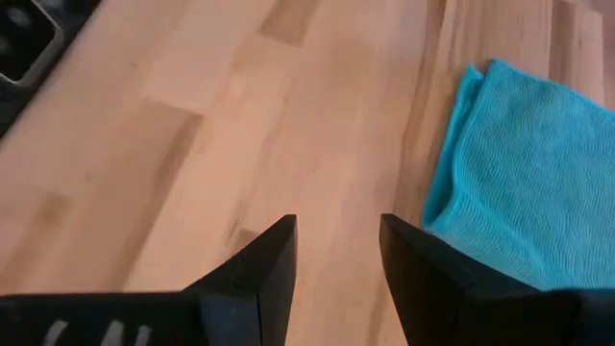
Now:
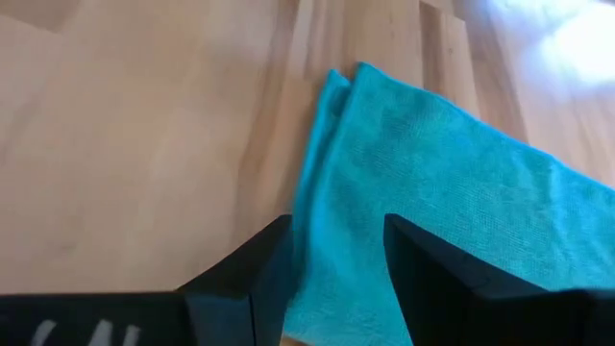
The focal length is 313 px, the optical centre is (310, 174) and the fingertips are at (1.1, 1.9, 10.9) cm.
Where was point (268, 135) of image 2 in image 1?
[421, 116]
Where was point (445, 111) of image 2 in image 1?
[565, 97]
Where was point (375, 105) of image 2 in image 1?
[503, 93]
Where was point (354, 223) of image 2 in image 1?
[482, 178]
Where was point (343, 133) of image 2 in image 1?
[475, 115]
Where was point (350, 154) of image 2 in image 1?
[481, 130]
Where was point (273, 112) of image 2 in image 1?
[425, 99]
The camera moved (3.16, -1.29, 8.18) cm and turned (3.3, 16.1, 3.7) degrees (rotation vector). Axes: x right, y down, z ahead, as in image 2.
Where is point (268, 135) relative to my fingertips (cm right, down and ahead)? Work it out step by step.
Match in image 1: (421, 116)
Lens distortion: small
Without the rotation = (421, 116) rotated by (-3.3, -16.1, -3.7) degrees = (325, 133)
Shift in x = 325 - 268 = 57 px
Pixels from centre = 325 - 310 = 15 px
Depth = (focal length * move right - pixels from centre * move ahead) / shift = (313 * 3.16 - 15 * 8.18) / 57 = (989.08 - 122.7) / 57 = 866.38 / 57 = 15.2 cm
Right of the camera = (x - centre x) * depth / focal length = (268 - 310) * 15.2 / 313 = -2.0 cm
Down from the camera = (y - centre y) * depth / focal length = (135 - 174) * 15.2 / 313 = -1.9 cm
Offset = (right, down, depth) - fingertips = (-2.0, -1.9, 15.2) - (1.1, 1.9, 10.9) = (-3.1, -3.8, 4.3) cm
Between the fingers? no
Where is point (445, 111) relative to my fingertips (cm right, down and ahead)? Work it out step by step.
Match in image 1: (565, 97)
Lens distortion: small
Without the rotation = (565, 97) rotated by (-3.3, -16.1, -3.7) degrees = (438, 115)
Shift in x = 438 - 445 = -7 px, too small to triangulate
Estimated depth: about 18.7 cm
Right of the camera = (x - centre x) * depth / focal length = (445 - 310) * 18.7 / 313 = 8.1 cm
Down from the camera = (y - centre y) * depth / focal length = (111 - 174) * 18.7 / 313 = -3.8 cm
Offset = (right, down, depth) - fingertips = (8.1, -3.8, 18.7) - (1.1, 1.9, 10.9) = (7.0, -5.7, 7.8) cm
Between the fingers? no
